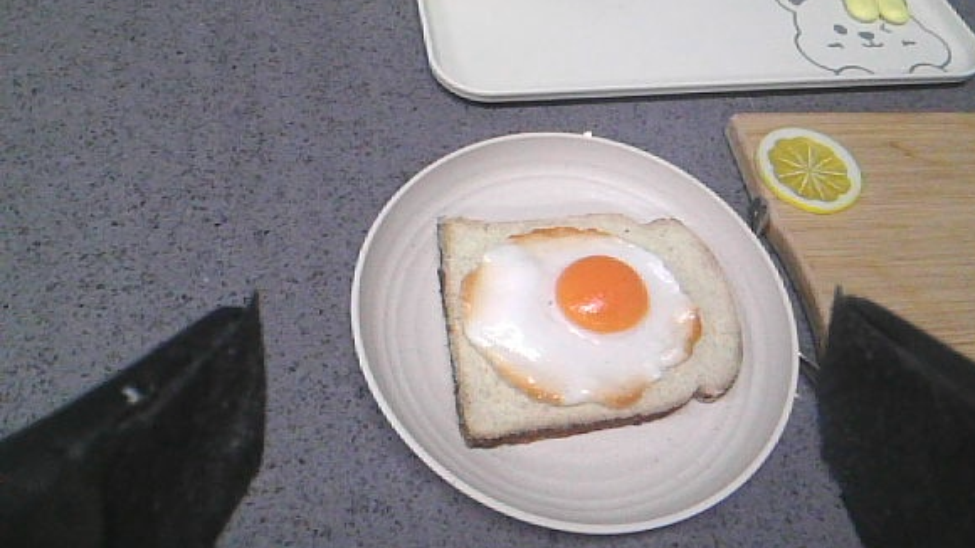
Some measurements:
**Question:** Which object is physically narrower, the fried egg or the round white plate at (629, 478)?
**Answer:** fried egg

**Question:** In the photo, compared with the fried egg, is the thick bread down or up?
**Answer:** down

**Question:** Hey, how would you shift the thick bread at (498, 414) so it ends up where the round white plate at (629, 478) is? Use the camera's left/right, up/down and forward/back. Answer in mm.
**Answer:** right by 54, down by 27, forward by 4

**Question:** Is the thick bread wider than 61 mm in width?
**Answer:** Yes

